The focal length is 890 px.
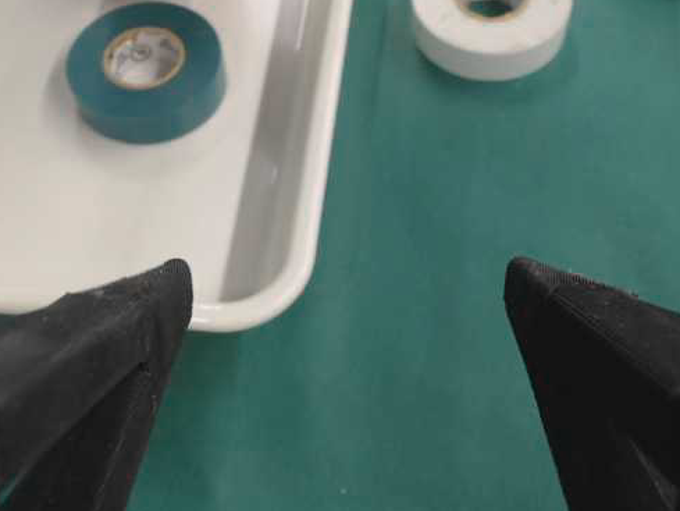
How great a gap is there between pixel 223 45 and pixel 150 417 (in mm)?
318

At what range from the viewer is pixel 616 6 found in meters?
0.44

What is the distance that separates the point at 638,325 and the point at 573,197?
0.27m

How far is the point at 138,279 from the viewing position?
14.6cm

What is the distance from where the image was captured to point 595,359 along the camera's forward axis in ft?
0.40

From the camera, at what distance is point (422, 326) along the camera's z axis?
13.96 inches

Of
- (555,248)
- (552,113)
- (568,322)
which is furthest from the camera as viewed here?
(552,113)

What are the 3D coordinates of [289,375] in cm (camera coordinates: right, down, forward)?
(-2.0, 4.7, 34.6)

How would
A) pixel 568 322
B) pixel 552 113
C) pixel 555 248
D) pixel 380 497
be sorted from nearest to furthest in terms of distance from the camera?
pixel 568 322 < pixel 380 497 < pixel 555 248 < pixel 552 113

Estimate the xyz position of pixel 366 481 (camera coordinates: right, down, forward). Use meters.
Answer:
(0.010, 0.082, 0.325)

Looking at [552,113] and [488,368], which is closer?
[488,368]

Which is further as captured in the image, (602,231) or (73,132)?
(73,132)

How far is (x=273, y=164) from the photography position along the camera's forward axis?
396 mm

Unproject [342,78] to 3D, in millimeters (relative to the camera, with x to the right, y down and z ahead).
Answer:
(1, -84, 420)

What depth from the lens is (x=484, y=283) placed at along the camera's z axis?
36.4 cm

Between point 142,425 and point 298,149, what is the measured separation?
23.8 centimetres

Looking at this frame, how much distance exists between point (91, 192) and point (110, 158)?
0.065ft

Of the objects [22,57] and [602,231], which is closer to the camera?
[602,231]

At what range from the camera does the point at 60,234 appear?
381mm

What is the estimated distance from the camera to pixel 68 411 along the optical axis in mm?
109

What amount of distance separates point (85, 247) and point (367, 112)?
141mm

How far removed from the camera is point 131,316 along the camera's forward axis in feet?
0.43

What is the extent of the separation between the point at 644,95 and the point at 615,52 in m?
0.03
